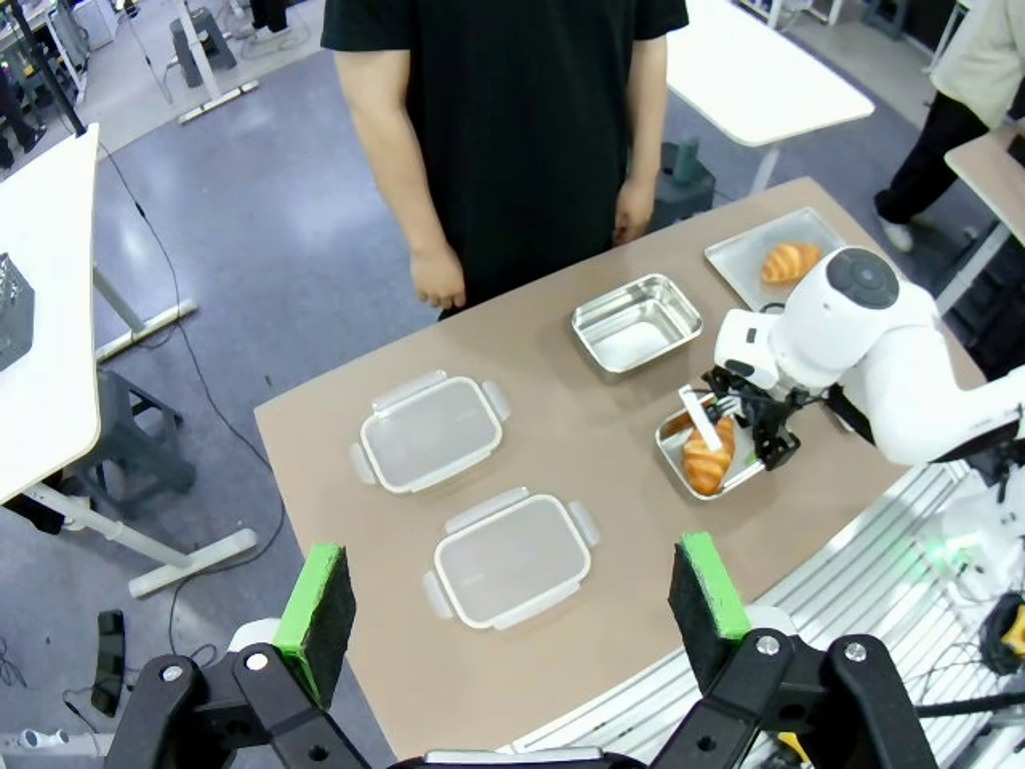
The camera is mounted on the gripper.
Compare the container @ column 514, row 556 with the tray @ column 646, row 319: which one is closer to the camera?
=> The container
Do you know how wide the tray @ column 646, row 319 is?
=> ~120 mm
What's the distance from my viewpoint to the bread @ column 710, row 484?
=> ~756 mm
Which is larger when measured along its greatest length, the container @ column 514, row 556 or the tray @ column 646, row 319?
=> The container
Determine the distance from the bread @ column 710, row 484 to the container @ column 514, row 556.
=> ~282 mm
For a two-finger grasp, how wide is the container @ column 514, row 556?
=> ~164 mm
